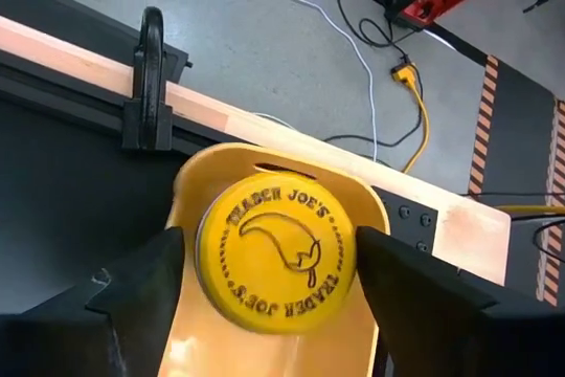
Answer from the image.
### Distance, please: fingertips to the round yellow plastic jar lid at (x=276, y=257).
Approx. 8 mm

